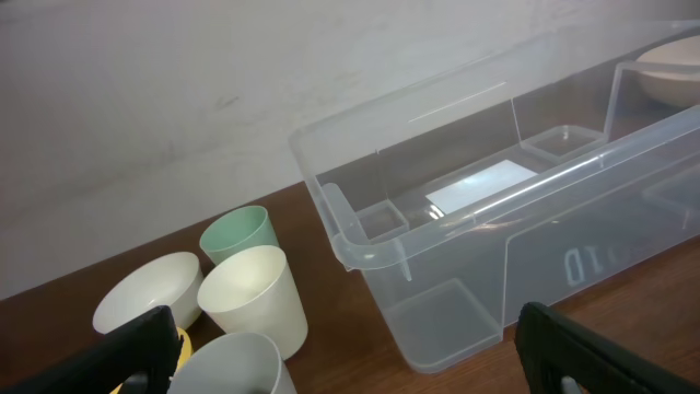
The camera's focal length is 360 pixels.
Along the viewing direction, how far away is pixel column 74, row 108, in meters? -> 0.508 m
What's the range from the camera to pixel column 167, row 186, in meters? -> 0.583 m
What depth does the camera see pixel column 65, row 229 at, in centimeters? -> 56.9 cm
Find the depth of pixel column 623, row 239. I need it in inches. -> 10.3 in
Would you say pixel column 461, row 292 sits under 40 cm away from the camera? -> Yes
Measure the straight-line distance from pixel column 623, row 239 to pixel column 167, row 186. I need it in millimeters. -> 601 mm
